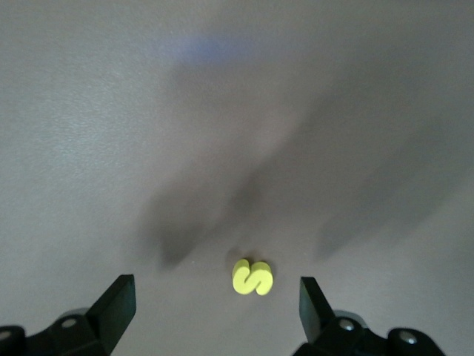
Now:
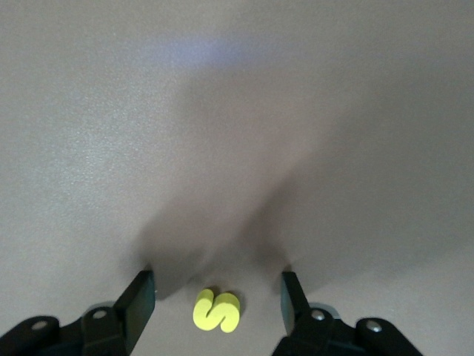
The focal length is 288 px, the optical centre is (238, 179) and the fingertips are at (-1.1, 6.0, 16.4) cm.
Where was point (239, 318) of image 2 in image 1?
[272, 282]
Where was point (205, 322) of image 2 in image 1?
[243, 288]
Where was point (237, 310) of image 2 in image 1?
[270, 275]
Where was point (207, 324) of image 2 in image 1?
[245, 289]
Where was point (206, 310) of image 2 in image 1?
[244, 277]
